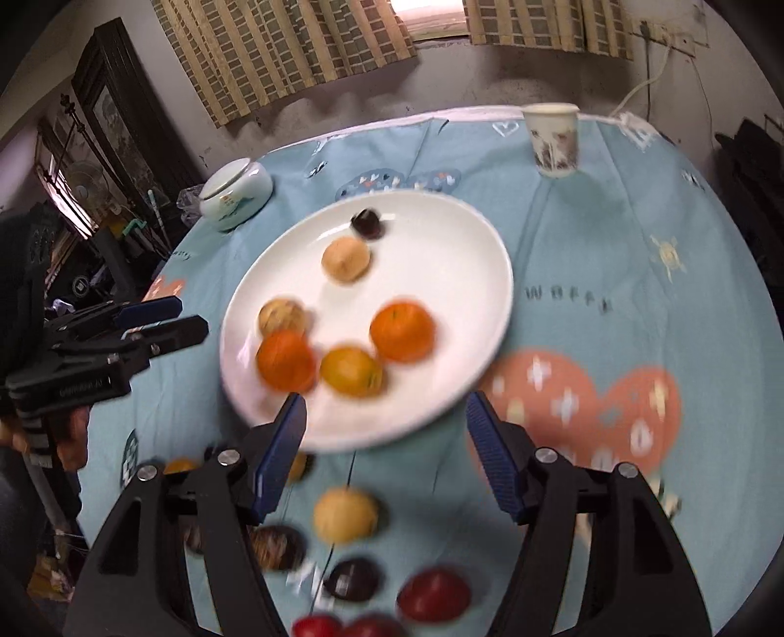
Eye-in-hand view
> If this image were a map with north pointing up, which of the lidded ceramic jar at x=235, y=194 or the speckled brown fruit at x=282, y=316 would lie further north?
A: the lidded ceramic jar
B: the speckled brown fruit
A: the lidded ceramic jar
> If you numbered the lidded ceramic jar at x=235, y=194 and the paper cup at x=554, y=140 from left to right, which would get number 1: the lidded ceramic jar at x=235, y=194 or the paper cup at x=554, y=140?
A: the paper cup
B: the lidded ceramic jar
B: the lidded ceramic jar
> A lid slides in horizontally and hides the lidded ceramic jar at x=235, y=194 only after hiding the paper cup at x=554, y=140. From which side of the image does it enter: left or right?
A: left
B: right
B: right
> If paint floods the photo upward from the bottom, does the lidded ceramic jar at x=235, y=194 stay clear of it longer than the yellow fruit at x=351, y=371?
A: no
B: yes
B: yes
